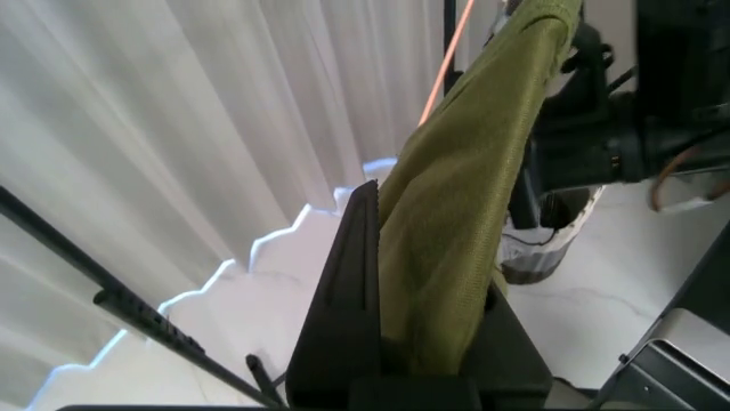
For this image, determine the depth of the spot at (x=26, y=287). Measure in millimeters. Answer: 1034 mm.
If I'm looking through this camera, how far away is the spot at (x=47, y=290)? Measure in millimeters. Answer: 1068 mm.
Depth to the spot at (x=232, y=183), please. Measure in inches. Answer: 50.0 in.
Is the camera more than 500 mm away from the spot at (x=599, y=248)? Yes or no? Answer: Yes.
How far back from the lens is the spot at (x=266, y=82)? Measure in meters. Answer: 1.128 m.
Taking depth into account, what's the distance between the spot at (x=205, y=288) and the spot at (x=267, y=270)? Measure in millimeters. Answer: 241 mm.
